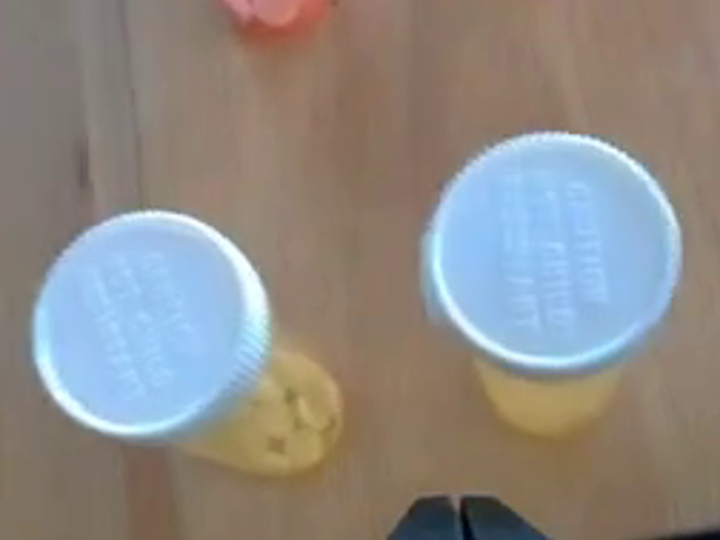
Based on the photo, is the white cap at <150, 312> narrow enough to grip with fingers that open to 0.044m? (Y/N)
Y.
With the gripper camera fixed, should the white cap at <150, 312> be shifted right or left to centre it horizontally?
Right.
